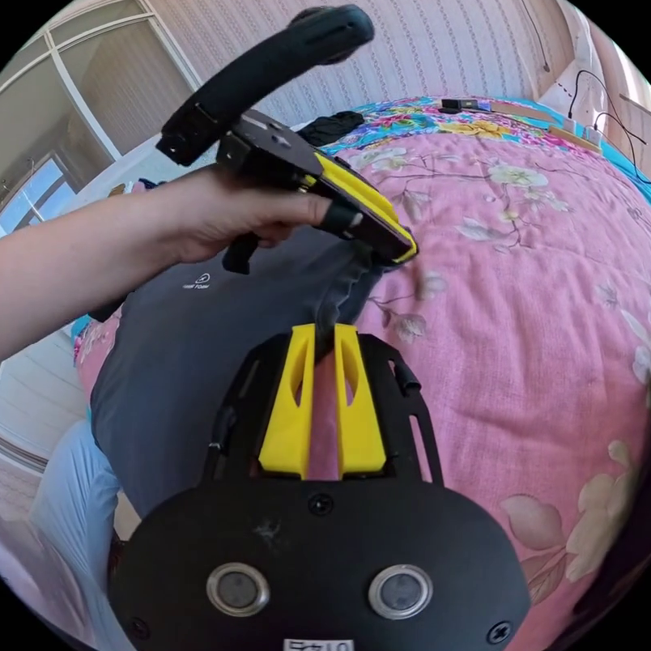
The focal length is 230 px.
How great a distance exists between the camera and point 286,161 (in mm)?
94

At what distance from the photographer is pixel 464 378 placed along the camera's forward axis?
11.5 centimetres

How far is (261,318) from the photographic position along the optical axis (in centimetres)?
20.2

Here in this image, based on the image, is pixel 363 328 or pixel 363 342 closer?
pixel 363 342

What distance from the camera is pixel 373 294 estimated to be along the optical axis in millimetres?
174

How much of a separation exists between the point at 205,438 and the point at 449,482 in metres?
0.174

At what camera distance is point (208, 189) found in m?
0.102

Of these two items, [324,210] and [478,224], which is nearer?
[324,210]

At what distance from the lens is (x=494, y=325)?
12.2cm

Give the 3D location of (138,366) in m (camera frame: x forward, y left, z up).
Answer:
(0.241, 0.255, -0.056)

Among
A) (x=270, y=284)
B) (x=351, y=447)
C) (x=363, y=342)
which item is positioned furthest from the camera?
(x=270, y=284)

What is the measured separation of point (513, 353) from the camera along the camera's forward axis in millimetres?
109

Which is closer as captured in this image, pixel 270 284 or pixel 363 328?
pixel 363 328

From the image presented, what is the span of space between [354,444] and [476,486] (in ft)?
0.282

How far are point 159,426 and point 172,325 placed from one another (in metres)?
0.134

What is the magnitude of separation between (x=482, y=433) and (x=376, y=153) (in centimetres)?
44.3

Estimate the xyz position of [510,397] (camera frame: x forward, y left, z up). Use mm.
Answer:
(98, -104, -40)

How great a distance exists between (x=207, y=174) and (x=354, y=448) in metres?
0.148

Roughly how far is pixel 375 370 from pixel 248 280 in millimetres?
205

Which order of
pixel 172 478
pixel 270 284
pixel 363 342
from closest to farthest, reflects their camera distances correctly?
pixel 363 342, pixel 172 478, pixel 270 284

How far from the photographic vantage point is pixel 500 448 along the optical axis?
0.088 m

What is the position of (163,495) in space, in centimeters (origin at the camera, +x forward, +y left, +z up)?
(13.6, 14.5, -15.3)

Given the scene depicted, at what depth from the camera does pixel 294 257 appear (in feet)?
0.776
